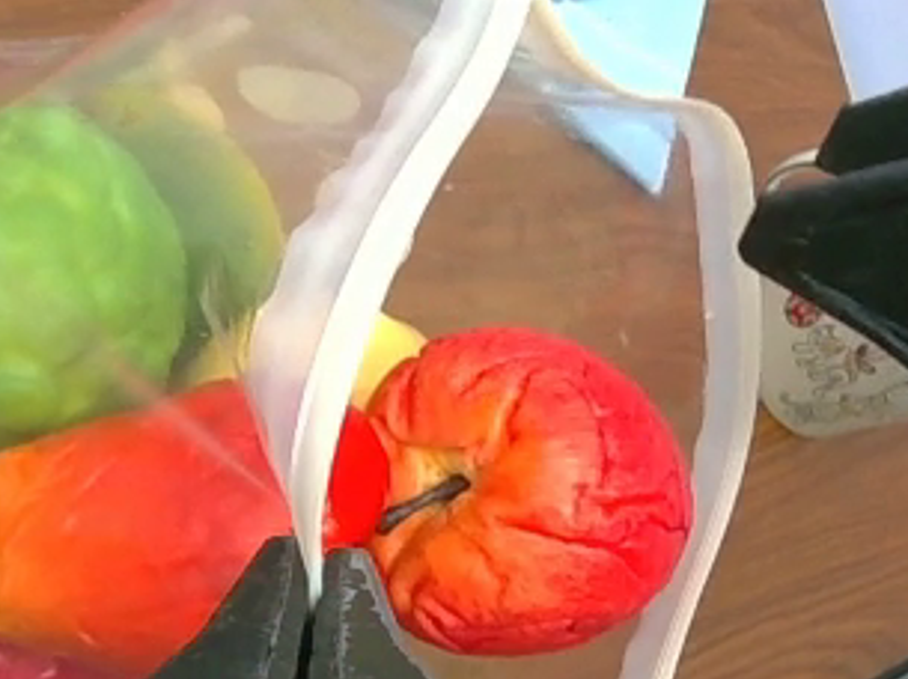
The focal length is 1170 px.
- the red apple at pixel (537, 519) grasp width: 2.1 inches
